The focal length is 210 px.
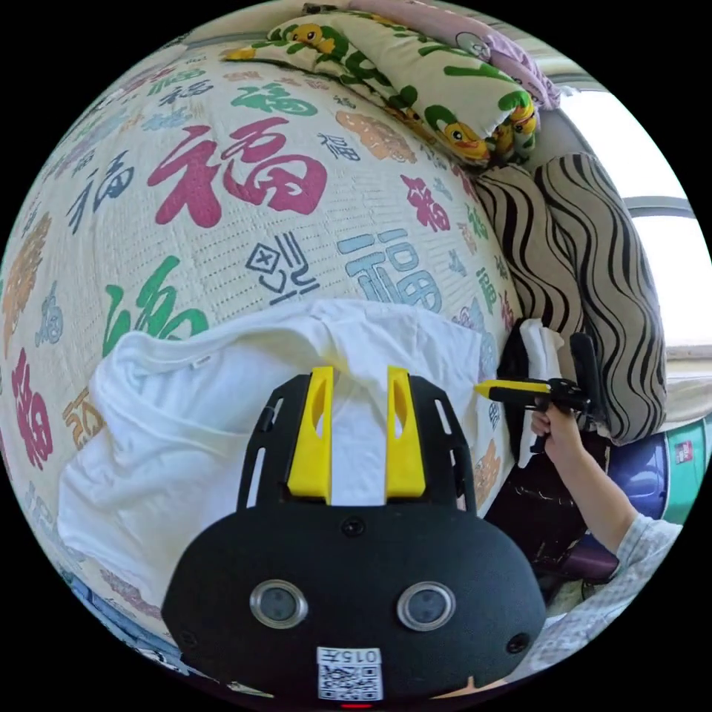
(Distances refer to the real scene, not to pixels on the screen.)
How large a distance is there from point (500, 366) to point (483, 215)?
1.451ft

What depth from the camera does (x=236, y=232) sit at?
0.151 meters

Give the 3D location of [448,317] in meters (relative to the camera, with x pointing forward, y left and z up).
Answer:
(0.303, -0.140, 0.074)

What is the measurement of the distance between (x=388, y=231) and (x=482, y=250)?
0.315 meters

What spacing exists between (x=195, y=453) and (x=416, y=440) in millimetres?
176

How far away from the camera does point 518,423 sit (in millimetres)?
423

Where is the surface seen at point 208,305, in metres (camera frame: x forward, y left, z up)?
(0.143, 0.126, 0.049)

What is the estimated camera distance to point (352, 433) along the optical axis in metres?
0.217

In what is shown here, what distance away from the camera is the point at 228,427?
0.153 meters

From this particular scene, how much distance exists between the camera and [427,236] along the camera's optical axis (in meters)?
0.291

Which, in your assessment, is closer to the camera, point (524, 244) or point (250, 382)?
point (250, 382)

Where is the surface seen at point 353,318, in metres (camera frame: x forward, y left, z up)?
(0.213, 0.006, 0.047)

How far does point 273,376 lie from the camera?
6.74 inches

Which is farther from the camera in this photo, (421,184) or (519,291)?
(519,291)

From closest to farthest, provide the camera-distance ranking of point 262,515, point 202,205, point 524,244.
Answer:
point 262,515
point 202,205
point 524,244

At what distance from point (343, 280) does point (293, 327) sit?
0.078 m

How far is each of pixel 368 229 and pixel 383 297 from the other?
0.093 metres

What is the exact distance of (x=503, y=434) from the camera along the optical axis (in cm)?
43.7

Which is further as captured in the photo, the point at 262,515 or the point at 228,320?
the point at 228,320

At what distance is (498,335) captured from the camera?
412mm

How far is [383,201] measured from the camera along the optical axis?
246 mm

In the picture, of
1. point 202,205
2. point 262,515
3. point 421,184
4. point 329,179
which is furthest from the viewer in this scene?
point 421,184

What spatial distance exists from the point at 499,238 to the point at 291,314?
62.9 centimetres
